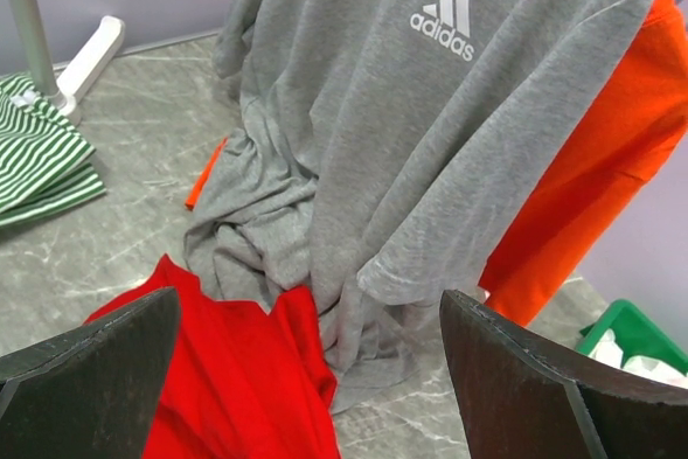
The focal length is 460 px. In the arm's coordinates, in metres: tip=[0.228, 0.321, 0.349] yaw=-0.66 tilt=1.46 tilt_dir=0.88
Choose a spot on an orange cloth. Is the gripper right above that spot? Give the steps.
Orange cloth: pixel (634, 124)
Where the gripper would land: (245, 431)
Error right in the picture ≈ 0.208 m
Error up in the picture ≈ 0.153 m
Picture right, in the arm's axes = (cos(yaw), sin(yaw)) = (cos(-0.66), sin(-0.66)) = (0.790, -0.613)
Picture up, in the arm's axes = (-sin(yaw), cos(yaw)) = (0.613, 0.790)
Move = error right · picture right + error up · picture up = 0.208 · (0.790, -0.613) + 0.153 · (0.613, 0.790) = (0.258, -0.007) m
Goal = tip + move = (0.228, 0.321) + (0.258, -0.007) = (0.486, 0.314) m
Distance to move = √(0.258² + (-0.007)²) = 0.258 m
Lined up (within 0.02 m)? 0.258 ≥ 0.02, so no
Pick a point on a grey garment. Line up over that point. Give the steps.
Grey garment: pixel (414, 95)
Where the gripper would land: (245, 431)
Error right in the picture ≈ 0.089 m
Error up in the picture ≈ 0.208 m
Picture right, in the arm's axes = (cos(yaw), sin(yaw)) = (cos(-0.66), sin(-0.66)) = (0.790, -0.613)
Picture up, in the arm's axes = (-sin(yaw), cos(yaw)) = (0.613, 0.790)
Move = error right · picture right + error up · picture up = 0.089 · (0.790, -0.613) + 0.208 · (0.613, 0.790) = (0.198, 0.110) m
Goal = tip + move = (0.228, 0.321) + (0.198, 0.110) = (0.426, 0.431) m
Distance to move = √(0.198² + 0.110²) = 0.227 m
Lined up before moving (within 0.02 m)? 0.227 ≥ 0.02, so no
